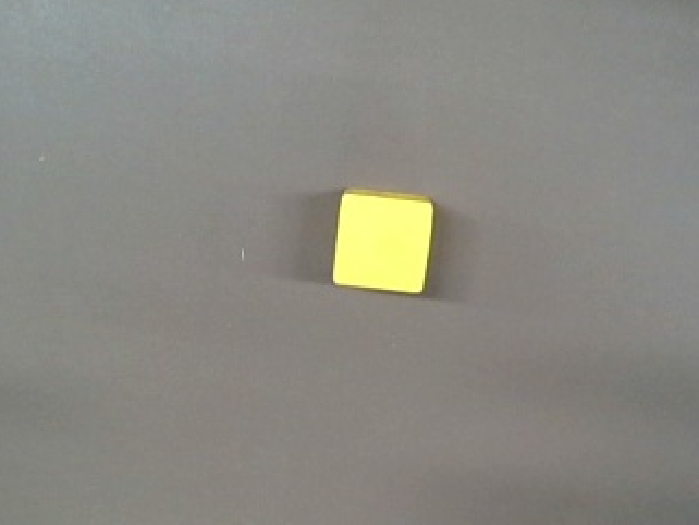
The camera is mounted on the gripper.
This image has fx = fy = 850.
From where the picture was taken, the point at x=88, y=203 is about 52 centimeters away.
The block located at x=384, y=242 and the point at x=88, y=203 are 19 centimeters apart.
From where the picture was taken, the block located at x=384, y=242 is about 46 centimeters away.
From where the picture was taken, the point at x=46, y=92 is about 51 centimeters away.
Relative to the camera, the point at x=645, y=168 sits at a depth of 50 centimeters.
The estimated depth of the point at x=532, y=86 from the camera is 49 centimeters.
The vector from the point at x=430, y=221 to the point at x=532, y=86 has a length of 10 centimeters.
